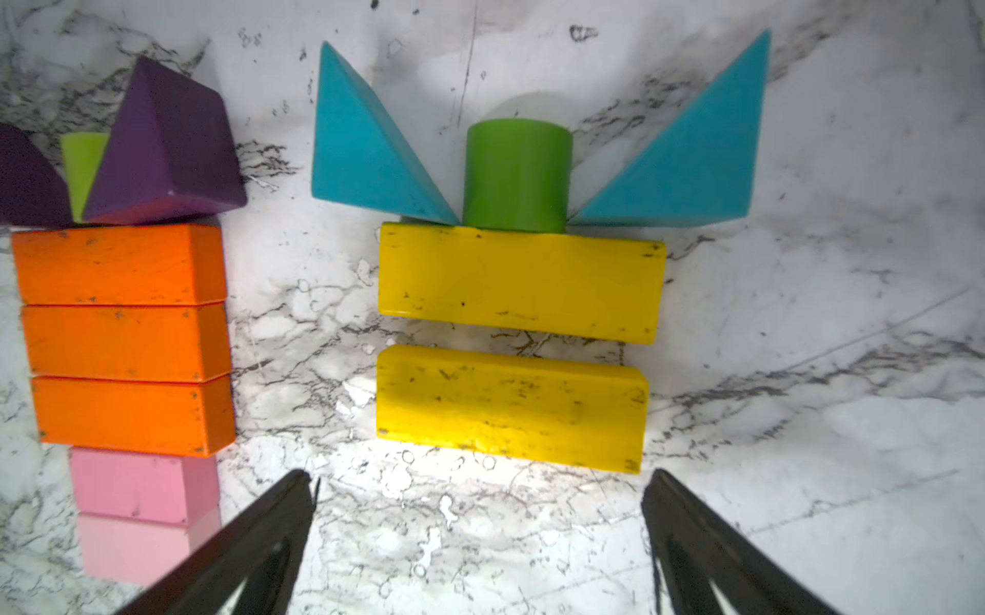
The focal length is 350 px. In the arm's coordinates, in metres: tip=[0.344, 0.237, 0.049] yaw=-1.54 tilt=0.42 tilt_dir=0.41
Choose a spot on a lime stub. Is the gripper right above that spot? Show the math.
Lime stub: at (83, 159)
Spot straight below the gripper: (494, 456)
Error right in the picture ~ -0.152 m
Error up in the picture ~ 0.096 m
Picture right, in the arm's axes = (cos(yaw), sin(yaw)) = (cos(-1.54), sin(-1.54)) = (0.031, -1.000)
Picture up, in the arm's axes = (-sin(yaw), cos(yaw)) = (1.000, 0.031)
Move = error right * picture right + error up * picture up = -0.152 * (0.031, -1.000) + 0.096 * (1.000, 0.031) = (0.091, 0.155) m
New position = tip + move = (0.344, 0.237) + (0.091, 0.155) = (0.435, 0.392) m
Length of the move = sqrt(0.091**2 + 0.155**2) = 0.180 m
Lined up (within 0.02 m)? 0.180 >= 0.02, so no
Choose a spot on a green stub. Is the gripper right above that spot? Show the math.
Green stub: at (516, 176)
Spot straight below the gripper: (494, 456)
Error right in the picture ~ 0.008 m
Error up in the picture ~ 0.085 m
Picture right, in the arm's axes = (cos(yaw), sin(yaw)) = (cos(-1.54), sin(-1.54)) = (0.031, -1.000)
Picture up, in the arm's axes = (-sin(yaw), cos(yaw)) = (1.000, 0.031)
Move = error right * picture right + error up * picture up = 0.008 * (0.031, -1.000) + 0.085 * (1.000, 0.031) = (0.085, -0.005) m
New position = tip + move = (0.344, 0.237) + (0.085, -0.005) = (0.429, 0.232) m
Length of the move = sqrt(0.085**2 + (-0.005)**2) = 0.085 m
Lined up (within 0.02 m)? 0.085 >= 0.02, so no
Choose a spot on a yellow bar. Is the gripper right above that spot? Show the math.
Yellow bar: at (521, 281)
Spot straight below the gripper: (494, 456)
Error right in the picture ~ 0.009 m
Error up in the picture ~ 0.055 m
Picture right, in the arm's axes = (cos(yaw), sin(yaw)) = (cos(-1.54), sin(-1.54)) = (0.031, -1.000)
Picture up, in the arm's axes = (-sin(yaw), cos(yaw)) = (1.000, 0.031)
Move = error right * picture right + error up * picture up = 0.009 * (0.031, -1.000) + 0.055 * (1.000, 0.031) = (0.055, -0.007) m
New position = tip + move = (0.344, 0.237) + (0.055, -0.007) = (0.399, 0.230) m
Length of the move = sqrt(0.055**2 + (-0.007)**2) = 0.055 m
Lined up (within 0.02 m)? 0.055 >= 0.02, so no
